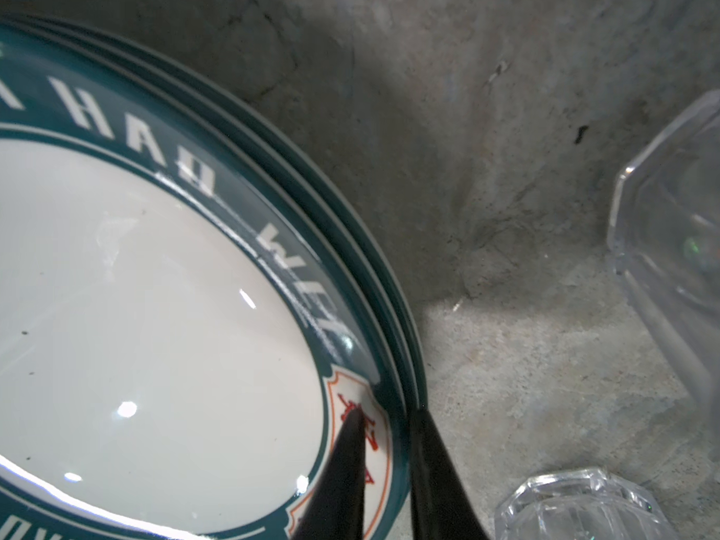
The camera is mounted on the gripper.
Operator: Estimate how far from the lens the top plate at (124, 319) is. Answer in metres. Number only.
Robot: 0.108
Operator: Where is the top plate at (124, 319) vertically relative to where my hand is pointing, in the wrist camera image (metres)?
Robot: up 0.015
Operator: Compute the lateral displacement of the top plate at (124, 319) from the center of the fingertips. Answer in metres.
Robot: left 0.079
